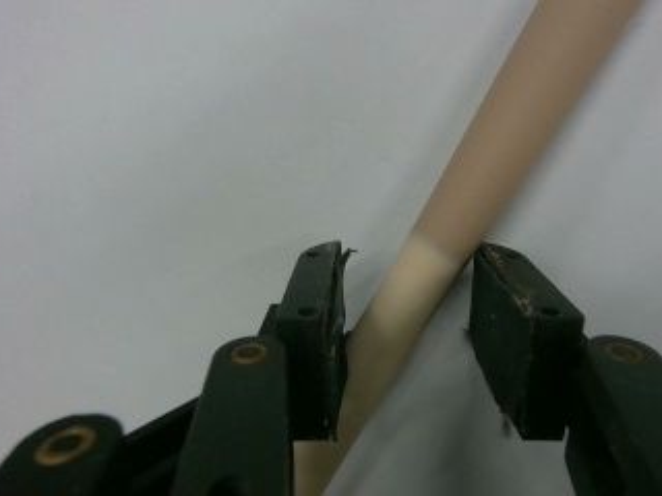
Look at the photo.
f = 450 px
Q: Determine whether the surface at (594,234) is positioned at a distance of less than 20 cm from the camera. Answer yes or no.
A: Yes.
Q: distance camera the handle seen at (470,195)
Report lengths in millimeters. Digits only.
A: 92
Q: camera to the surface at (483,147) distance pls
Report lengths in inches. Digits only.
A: 3.6
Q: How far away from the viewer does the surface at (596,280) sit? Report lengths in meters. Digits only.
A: 0.111
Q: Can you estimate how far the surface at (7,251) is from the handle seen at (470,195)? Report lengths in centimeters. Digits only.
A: 15.1
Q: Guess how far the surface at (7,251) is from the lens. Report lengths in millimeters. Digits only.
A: 157
